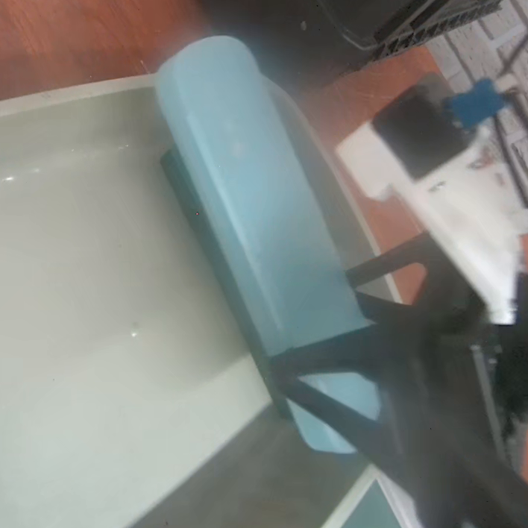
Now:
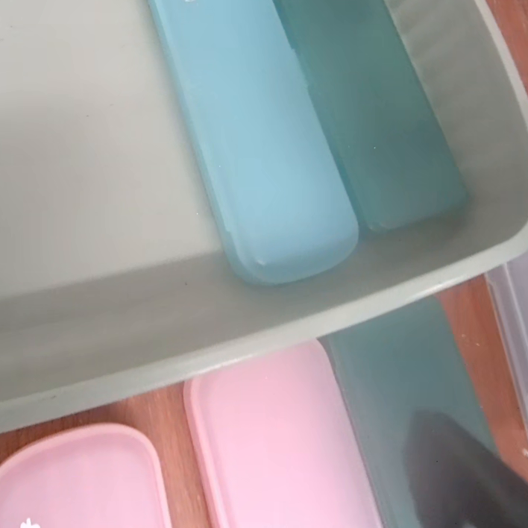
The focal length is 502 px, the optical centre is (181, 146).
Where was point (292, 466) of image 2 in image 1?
out of view
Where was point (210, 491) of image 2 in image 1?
out of view
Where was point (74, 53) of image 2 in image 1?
[21, 309]
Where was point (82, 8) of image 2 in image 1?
[18, 256]
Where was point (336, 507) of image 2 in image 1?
out of view
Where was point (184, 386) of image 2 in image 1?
out of view
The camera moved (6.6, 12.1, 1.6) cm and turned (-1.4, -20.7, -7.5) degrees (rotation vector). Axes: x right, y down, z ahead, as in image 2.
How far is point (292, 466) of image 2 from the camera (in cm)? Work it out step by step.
In image 1: out of view, so can't triangulate
Depth by eye ~ 23.6 cm
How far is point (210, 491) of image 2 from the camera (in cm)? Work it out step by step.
In image 1: out of view, so can't triangulate
Depth by eye ~ 22.6 cm
